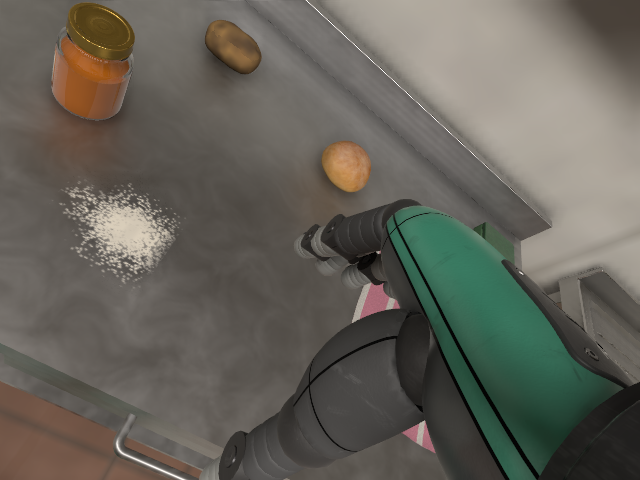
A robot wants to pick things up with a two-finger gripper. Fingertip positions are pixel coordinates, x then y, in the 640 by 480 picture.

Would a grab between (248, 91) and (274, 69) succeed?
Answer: No

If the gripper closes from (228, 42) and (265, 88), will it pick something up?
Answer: No

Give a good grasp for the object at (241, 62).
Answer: [[229, 73], [263, 58]]

